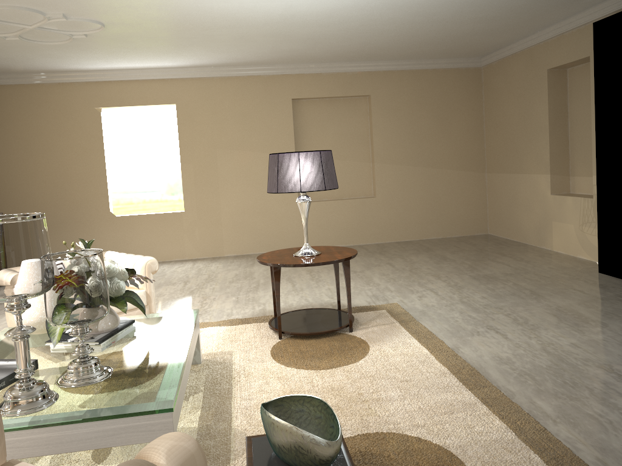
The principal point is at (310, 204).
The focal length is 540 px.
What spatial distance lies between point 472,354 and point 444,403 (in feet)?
2.22

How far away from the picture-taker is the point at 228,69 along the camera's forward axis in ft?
21.9

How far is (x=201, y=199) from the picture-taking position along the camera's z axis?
6.76 meters

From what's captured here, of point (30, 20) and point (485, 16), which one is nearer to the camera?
point (30, 20)

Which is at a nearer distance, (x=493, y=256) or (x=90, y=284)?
(x=90, y=284)

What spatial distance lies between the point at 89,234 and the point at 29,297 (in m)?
5.08

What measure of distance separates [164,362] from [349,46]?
4.25 meters

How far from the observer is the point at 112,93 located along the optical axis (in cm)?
653

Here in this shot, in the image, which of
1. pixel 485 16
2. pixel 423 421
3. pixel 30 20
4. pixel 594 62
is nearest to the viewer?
pixel 423 421

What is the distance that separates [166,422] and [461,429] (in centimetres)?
115

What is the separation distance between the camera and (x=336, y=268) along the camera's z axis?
3.81 metres

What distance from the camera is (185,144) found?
669cm

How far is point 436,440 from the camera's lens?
81.8 inches

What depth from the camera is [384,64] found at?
694 centimetres

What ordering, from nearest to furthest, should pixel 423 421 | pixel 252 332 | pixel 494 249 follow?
pixel 423 421 < pixel 252 332 < pixel 494 249

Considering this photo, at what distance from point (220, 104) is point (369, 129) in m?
1.98

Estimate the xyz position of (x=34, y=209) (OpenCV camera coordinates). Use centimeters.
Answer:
(-334, 7, 650)

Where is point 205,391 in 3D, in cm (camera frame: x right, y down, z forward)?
(-53, 93, 267)

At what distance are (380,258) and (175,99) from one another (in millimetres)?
3169

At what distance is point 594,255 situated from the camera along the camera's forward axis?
16.9 ft

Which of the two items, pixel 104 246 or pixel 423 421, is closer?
pixel 423 421

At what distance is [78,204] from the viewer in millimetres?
6562

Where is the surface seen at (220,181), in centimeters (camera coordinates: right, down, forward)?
(-114, -28, 678)
